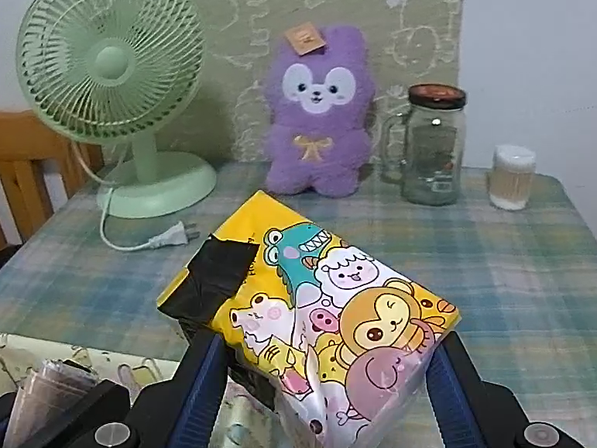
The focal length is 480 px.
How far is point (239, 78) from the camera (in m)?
0.672
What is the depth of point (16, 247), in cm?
85.2
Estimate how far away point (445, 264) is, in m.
0.498
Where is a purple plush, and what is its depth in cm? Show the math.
Pixel: (320, 95)
Edges: (271, 110), (366, 111)
Apparent span = sqrt((366 - 271)^2 + (111 - 110)^2) = 95 px
Actual span ≈ 12.3 cm
Distance from the camera = focal length * actual span / apparent span = 480 * 12.3 / 95 = 62.1 cm
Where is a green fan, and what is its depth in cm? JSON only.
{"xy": [108, 43], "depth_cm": 43.8}
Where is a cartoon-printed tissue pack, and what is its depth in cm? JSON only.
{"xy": [337, 330], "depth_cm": 11.5}
